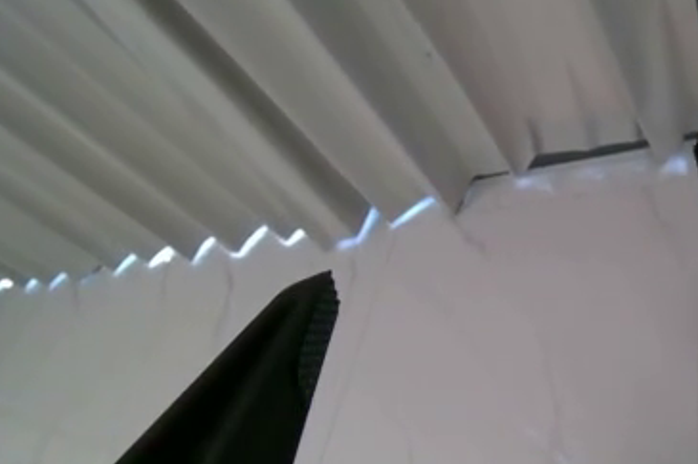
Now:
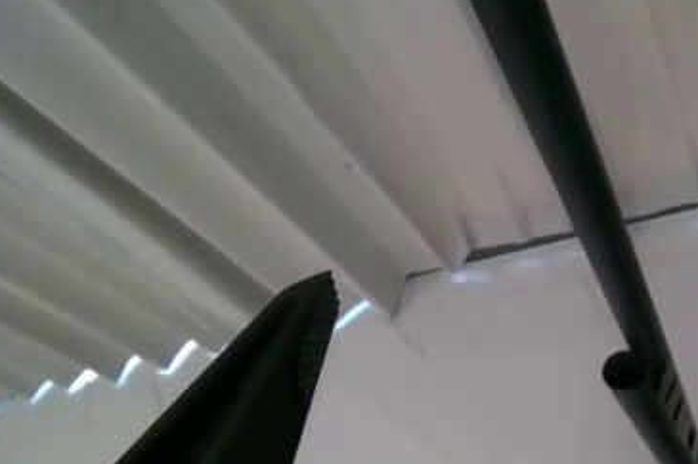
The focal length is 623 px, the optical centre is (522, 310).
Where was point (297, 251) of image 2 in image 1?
[377, 143]
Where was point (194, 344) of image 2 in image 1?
[265, 229]
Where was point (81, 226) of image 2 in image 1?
[178, 97]
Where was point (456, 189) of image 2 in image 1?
[529, 90]
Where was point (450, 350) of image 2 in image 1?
[509, 248]
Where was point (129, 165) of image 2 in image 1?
[227, 38]
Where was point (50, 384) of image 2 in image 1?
[133, 258]
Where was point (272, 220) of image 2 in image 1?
[353, 107]
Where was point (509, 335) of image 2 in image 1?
[568, 237]
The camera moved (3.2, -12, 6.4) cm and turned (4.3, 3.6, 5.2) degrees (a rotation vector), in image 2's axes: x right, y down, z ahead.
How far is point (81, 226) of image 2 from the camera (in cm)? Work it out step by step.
In image 1: (178, 97)
Lens distortion: too large to triangulate
Depth by eye ≈ 124.1 cm
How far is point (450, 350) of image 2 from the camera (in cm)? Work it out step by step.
In image 1: (509, 248)
Lens distortion: small
Without the rotation = (509, 248) rotated by (-4.3, -3.6, -5.2) degrees = (466, 298)
Shift in y = 298 − 350 = -52 px
Pixels from centre = 298 − 310 = -12 px
Depth = (focal length × move down − pixels from centre × move ahead) / shift = (623 × (-12) − (-12) × 6.4) / (-52) = (-7476 − (-76.8)) / (-52) = -7399.2 / (-52) = 142.3 cm
